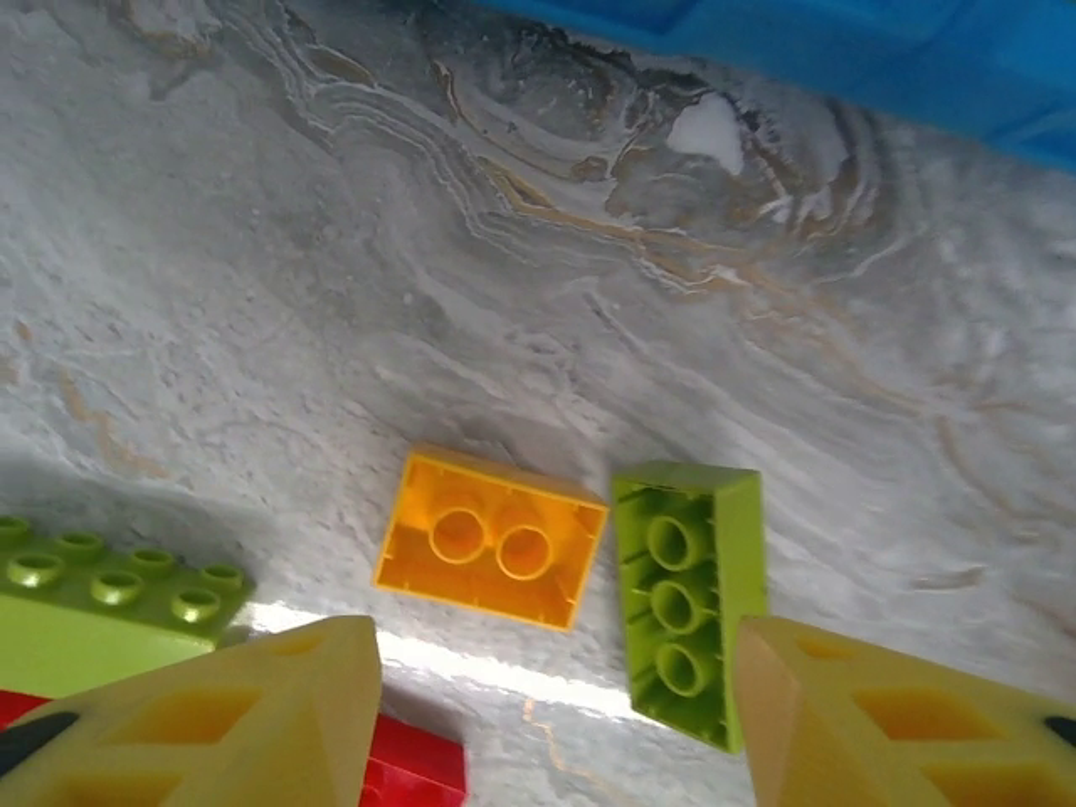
To head to the lime green brick at (690, 520), should the bright blue plastic bin at (981, 68) move down or up in the image?
A: down
B: up
A

In terms of the image's left and right, which way does the orange brick at (488, 537) go to reach the lime green brick at (690, 520)?
A: right
B: left
A

Would a 0.05 metres gap between the fingers be wide enough for the lime green brick at (690, 520)?
A: Yes
B: No
A

in this photo, which way does the bright blue plastic bin at (981, 68) have to slide to end up at the lime green brick at (690, 520): right or left?
A: left
B: right
A

To get to the bright blue plastic bin at (981, 68), what vertical direction in the photo does the orange brick at (488, 537) need to move in?
A: up
B: down
A

